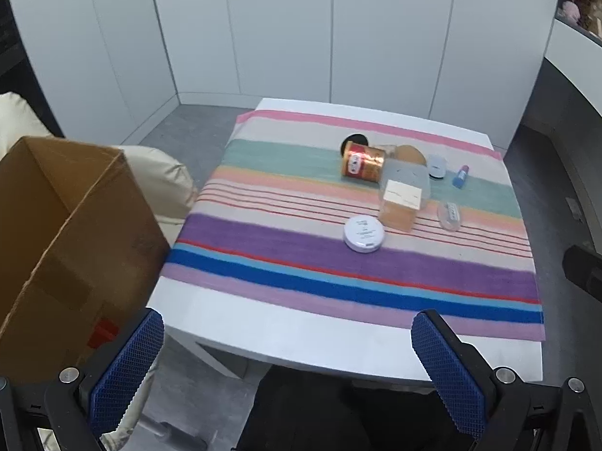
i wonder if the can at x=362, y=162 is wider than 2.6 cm Yes
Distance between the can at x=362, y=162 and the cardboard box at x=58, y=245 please About 40.4 cm
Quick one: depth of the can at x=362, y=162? About 43.0 cm
